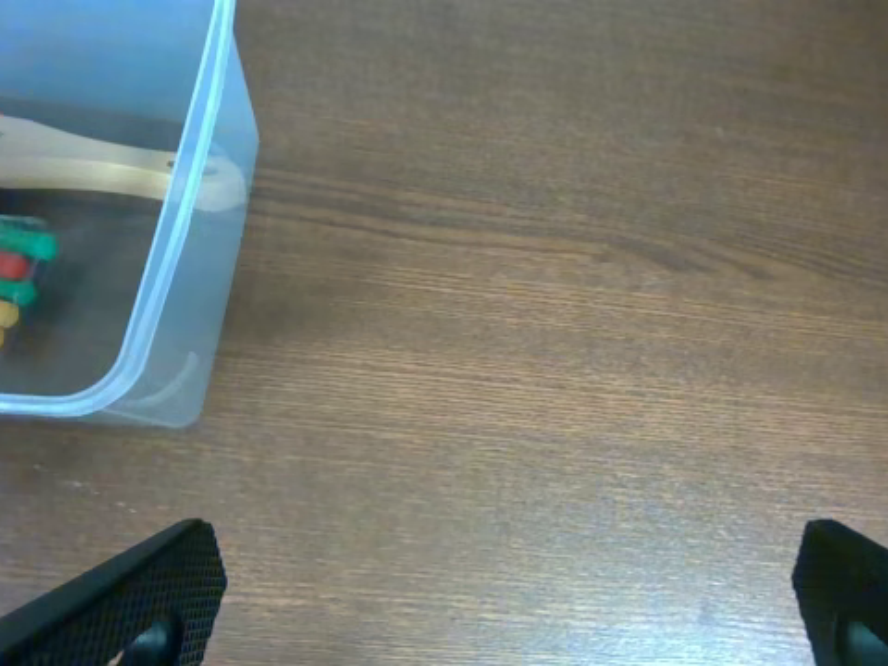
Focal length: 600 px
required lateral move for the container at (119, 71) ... left
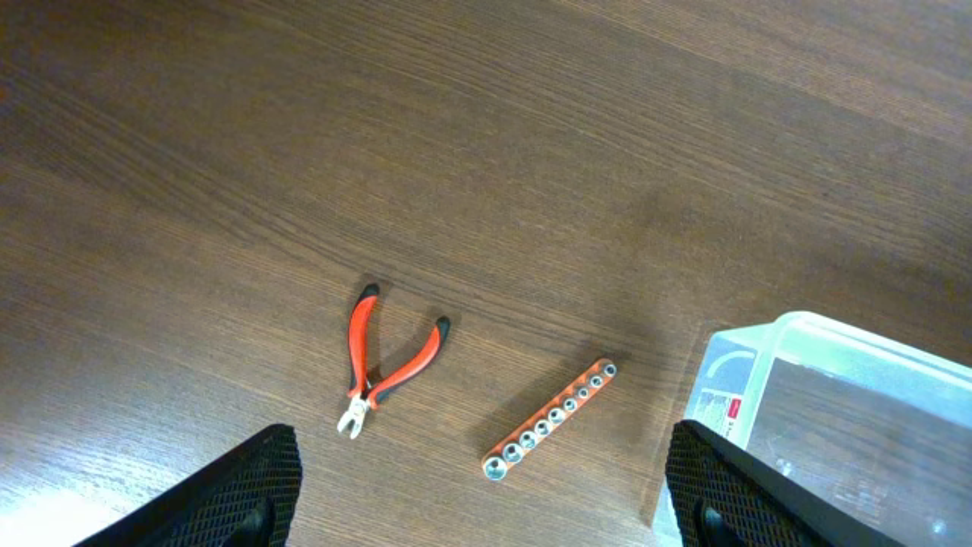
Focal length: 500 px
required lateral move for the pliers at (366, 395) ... left
